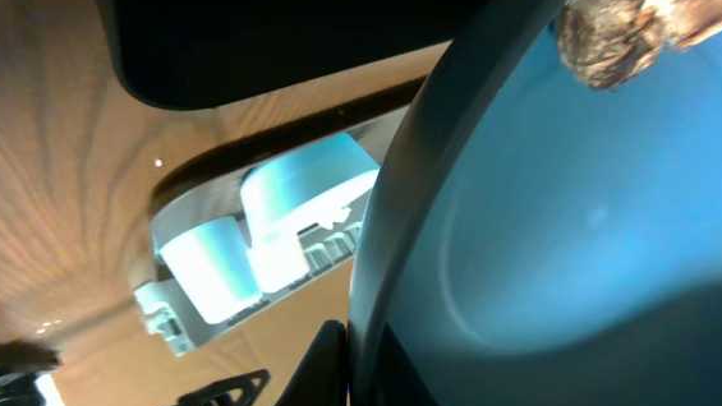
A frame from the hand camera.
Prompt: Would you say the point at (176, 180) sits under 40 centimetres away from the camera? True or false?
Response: true

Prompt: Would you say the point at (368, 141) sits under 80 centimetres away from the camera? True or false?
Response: true

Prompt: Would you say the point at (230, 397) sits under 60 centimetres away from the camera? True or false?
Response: true

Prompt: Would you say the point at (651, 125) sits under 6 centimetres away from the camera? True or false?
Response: false

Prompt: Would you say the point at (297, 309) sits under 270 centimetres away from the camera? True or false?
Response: true

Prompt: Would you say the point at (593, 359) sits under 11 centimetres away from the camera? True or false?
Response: false

